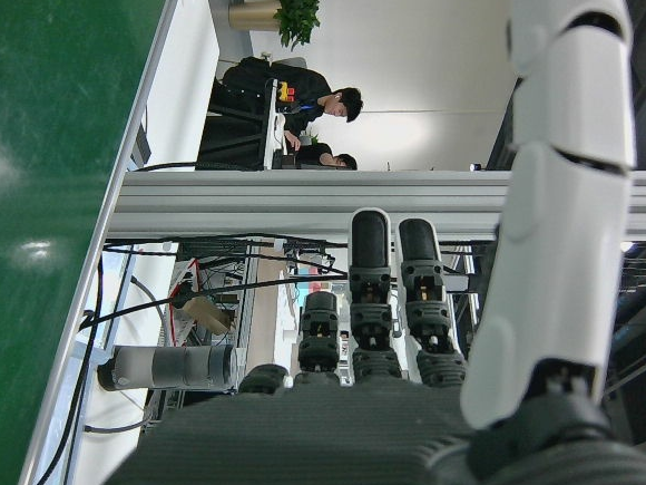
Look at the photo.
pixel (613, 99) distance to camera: 7 centimetres.
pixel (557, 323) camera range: 6 centimetres.
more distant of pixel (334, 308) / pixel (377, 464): Pixel (334, 308).
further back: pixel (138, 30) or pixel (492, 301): Pixel (138, 30).
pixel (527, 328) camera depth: 7 centimetres.
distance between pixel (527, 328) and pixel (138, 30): 36 centimetres.
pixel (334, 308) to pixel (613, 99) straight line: 17 centimetres.
